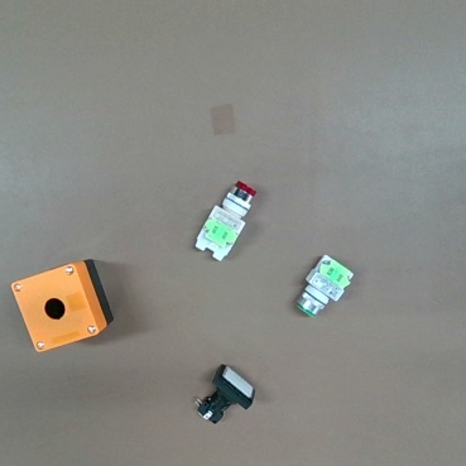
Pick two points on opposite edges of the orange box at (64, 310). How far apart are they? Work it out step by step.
Real size ≈ 7.6 cm
Edge pixels: (51, 269), (75, 341)
Apparent size = √((75 − 51)² + (341 − 269)²) = 76 px
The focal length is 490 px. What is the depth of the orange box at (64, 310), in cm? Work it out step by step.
Depth = focal length × real size / apparent size = 490 × 7.6 / 76 = 49.0 cm
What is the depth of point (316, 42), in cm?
50.0
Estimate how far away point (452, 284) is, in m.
0.537
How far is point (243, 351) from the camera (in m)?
0.561
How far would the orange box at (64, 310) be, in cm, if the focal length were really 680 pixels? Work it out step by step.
Depth = focal length × real size / apparent size = 680 × 7.6 / 76 = 68.0 cm
